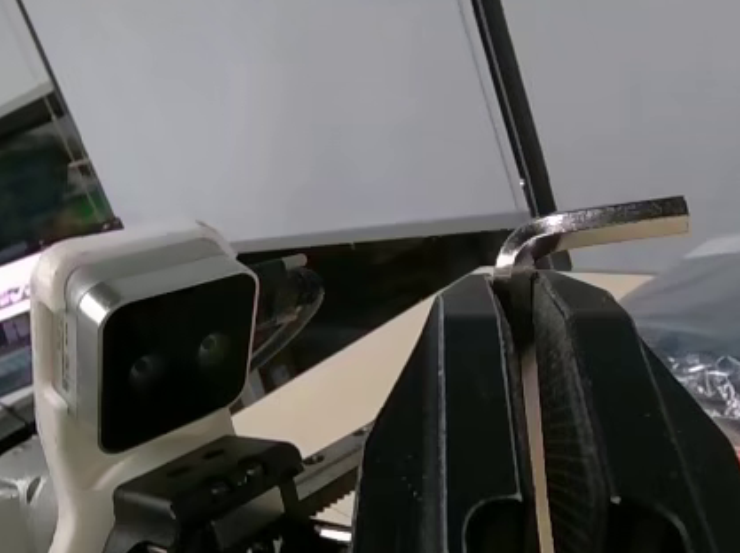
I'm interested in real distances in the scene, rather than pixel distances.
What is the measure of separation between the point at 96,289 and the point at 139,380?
0.02 m

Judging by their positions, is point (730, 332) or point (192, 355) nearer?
point (192, 355)

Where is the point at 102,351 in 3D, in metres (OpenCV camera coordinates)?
(-0.056, 0.016, 0.151)

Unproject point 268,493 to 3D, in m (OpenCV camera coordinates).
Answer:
(-0.023, 0.050, 0.165)

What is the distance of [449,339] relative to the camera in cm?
7.5

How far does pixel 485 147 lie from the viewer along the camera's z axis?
3.512 feet

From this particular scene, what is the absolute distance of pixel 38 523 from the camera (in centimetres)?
20.0

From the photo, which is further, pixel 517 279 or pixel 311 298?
pixel 311 298

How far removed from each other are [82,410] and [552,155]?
34.81 inches

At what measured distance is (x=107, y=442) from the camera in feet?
0.53

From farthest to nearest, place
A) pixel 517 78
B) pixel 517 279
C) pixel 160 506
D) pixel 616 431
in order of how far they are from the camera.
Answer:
1. pixel 517 78
2. pixel 160 506
3. pixel 517 279
4. pixel 616 431

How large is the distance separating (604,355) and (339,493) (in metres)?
0.13

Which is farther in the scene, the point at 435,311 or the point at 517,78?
the point at 517,78

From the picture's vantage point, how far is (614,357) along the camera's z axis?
71 millimetres

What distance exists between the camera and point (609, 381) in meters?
0.07

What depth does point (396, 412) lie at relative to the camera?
69 mm

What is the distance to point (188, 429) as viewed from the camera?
0.18 metres

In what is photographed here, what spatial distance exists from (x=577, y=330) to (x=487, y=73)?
3.251 feet

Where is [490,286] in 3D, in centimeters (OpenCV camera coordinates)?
(1.6, 0.1, 9.2)

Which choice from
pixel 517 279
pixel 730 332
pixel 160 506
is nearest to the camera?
pixel 517 279

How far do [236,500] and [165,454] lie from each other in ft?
0.09

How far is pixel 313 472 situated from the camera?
181 millimetres

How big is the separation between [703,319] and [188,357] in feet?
1.14
